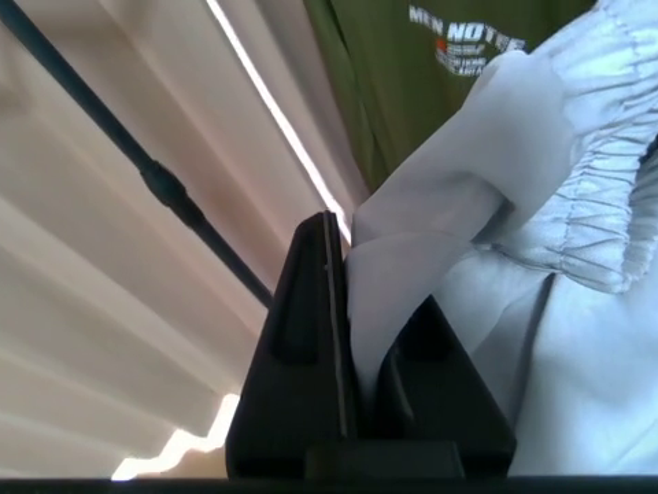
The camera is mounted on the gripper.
the spot at (43, 369) compared to the spot at (167, 452), nearer:
The spot at (43, 369).
farther object (the spot at (244, 310) | the spot at (96, 88)):
The spot at (244, 310).
Euclidean distance the spot at (43, 369) to the spot at (300, 92):
76 cm.
the spot at (19, 36) depth from viewpoint:
36 cm.
